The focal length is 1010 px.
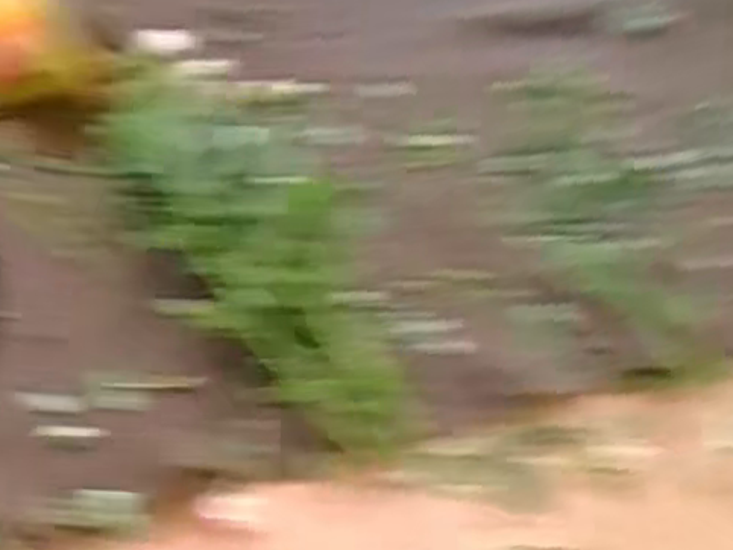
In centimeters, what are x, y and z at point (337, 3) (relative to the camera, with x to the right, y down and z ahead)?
(-3.7, -31.6, 123.1)

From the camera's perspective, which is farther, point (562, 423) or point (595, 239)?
point (595, 239)

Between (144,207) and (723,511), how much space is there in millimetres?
545

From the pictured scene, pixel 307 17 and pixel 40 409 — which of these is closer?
pixel 40 409

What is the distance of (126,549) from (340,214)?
0.38 m

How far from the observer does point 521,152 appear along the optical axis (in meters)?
1.07

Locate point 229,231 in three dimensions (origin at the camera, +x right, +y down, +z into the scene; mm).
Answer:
(-116, -37, 856)

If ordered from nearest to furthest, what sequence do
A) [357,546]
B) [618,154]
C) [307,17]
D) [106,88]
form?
1. [106,88]
2. [357,546]
3. [618,154]
4. [307,17]

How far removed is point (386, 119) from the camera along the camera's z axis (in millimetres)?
1104

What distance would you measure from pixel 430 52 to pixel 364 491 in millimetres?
610

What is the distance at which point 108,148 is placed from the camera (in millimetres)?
959

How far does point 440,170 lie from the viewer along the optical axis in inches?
41.27

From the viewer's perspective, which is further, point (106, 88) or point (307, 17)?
point (307, 17)

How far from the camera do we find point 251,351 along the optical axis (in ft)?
2.69

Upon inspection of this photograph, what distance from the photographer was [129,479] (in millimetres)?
723

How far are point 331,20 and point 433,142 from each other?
24.4cm

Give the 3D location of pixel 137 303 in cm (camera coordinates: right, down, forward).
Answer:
(-19.9, 2.3, 86.3)

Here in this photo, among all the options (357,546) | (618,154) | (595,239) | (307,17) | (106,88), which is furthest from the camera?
(307,17)

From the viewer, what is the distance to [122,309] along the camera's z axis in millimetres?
858

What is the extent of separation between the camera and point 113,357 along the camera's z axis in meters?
0.81

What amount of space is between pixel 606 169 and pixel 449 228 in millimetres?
182

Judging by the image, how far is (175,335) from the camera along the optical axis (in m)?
0.84

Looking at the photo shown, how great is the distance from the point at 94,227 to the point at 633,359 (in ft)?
1.60
